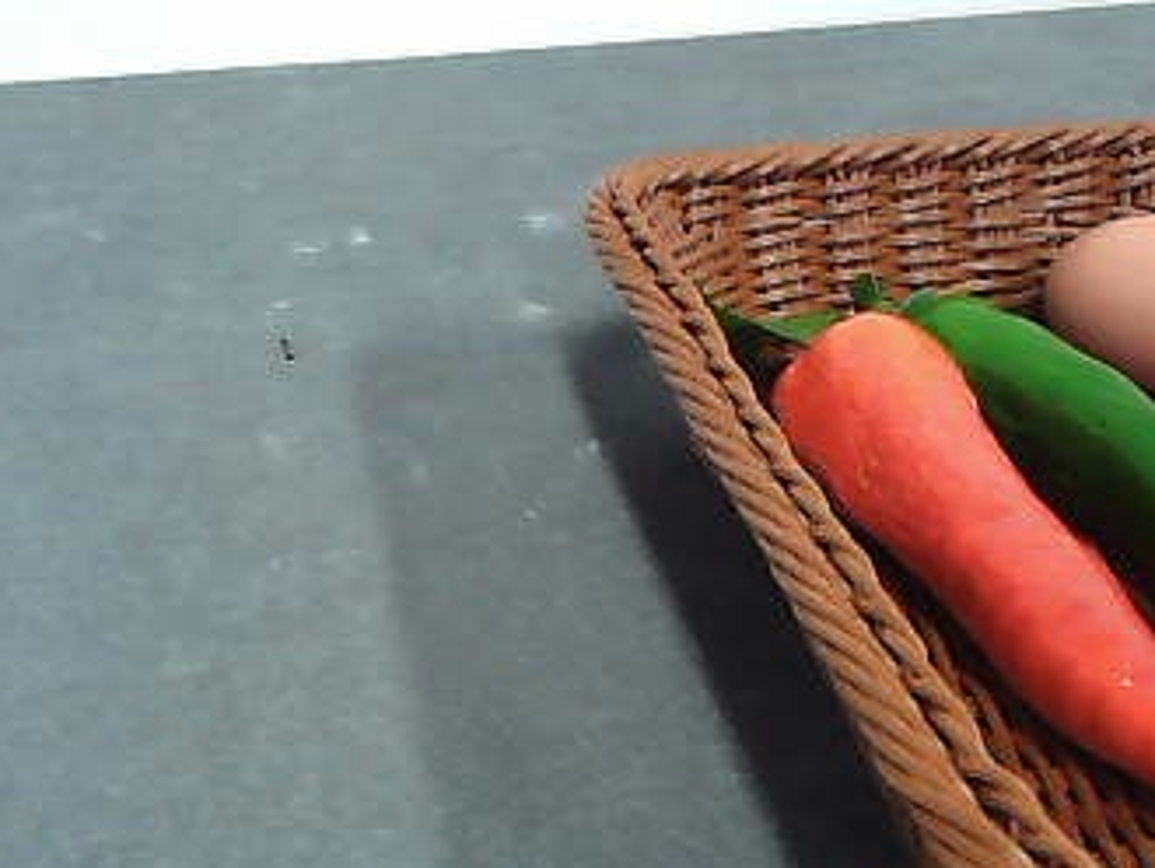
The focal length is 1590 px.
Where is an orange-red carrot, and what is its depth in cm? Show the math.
Pixel: (880, 418)
Opposite edges: (961, 619), (1075, 532)
Apparent size = √((1075 - 961)² + (619 - 532)²) = 143 px
True size ≈ 2.8 cm
Depth = focal length × true size / apparent size = 1590 × 2.8 / 143 = 31.1 cm
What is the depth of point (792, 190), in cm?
42.5
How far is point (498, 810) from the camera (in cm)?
31.0
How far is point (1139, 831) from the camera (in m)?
0.286
